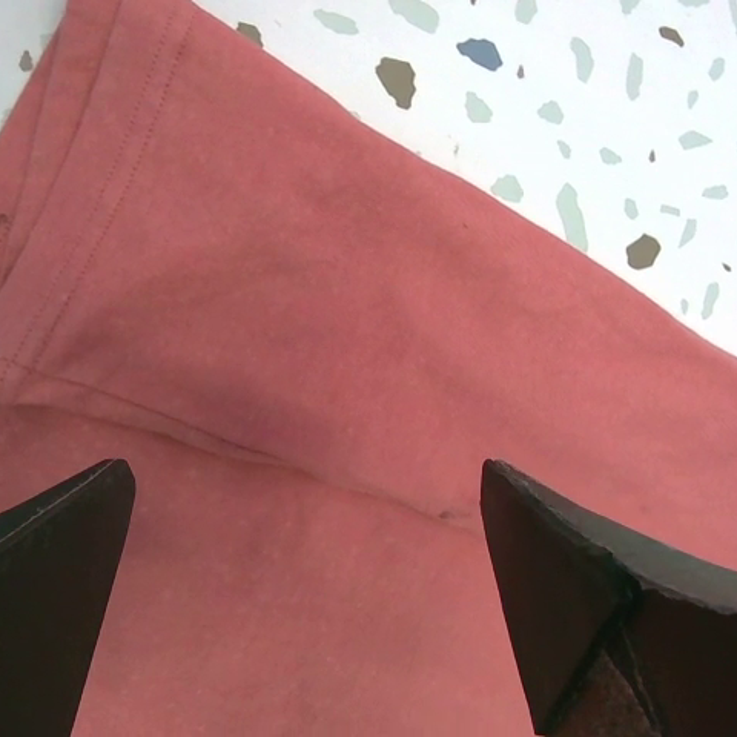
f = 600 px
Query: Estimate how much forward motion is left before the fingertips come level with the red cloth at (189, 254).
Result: Moving straight along its axis, the tool tip reaches the level of the red cloth at (189, 254) after 0.086 m.
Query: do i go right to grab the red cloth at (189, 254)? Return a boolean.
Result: False
